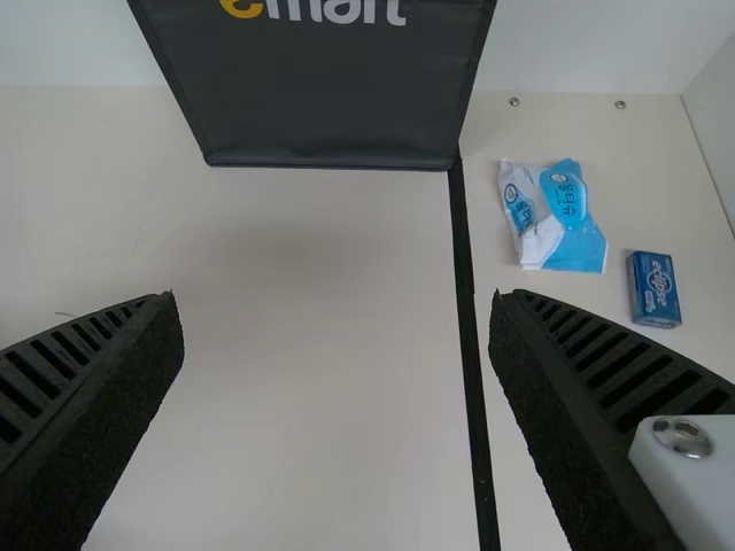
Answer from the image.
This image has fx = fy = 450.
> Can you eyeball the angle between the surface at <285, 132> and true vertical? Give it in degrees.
3
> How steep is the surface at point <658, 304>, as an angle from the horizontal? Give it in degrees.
1
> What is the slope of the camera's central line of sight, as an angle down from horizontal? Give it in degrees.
65
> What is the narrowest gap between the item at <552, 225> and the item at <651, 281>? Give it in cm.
3.8
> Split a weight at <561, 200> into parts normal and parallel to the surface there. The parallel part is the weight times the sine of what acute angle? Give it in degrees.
9
